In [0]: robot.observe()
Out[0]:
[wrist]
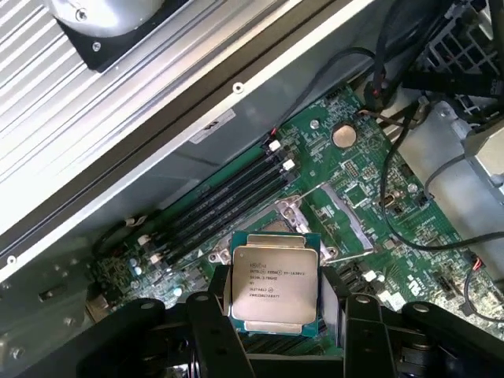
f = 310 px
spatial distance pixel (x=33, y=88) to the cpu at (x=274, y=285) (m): 0.363
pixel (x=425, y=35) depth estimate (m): 0.251
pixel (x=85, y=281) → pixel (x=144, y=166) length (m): 0.177
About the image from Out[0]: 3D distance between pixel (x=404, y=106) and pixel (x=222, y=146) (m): 0.177
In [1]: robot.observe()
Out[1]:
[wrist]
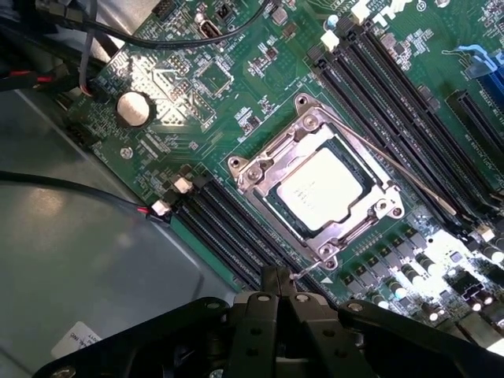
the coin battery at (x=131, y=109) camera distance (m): 0.188
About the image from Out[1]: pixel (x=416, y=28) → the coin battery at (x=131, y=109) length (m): 0.173
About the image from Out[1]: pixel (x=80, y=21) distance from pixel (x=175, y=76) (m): 0.057
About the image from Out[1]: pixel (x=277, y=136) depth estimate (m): 0.191
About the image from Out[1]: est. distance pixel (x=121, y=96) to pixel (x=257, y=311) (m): 0.157
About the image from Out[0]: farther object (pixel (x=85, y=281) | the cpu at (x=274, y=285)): pixel (x=85, y=281)
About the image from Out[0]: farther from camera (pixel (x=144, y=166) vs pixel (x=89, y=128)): pixel (x=89, y=128)
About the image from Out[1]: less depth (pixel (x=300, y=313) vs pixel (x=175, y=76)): pixel (x=300, y=313)
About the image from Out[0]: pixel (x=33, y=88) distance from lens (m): 0.344
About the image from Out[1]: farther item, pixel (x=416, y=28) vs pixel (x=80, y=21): pixel (x=416, y=28)
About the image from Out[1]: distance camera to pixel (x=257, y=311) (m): 0.098
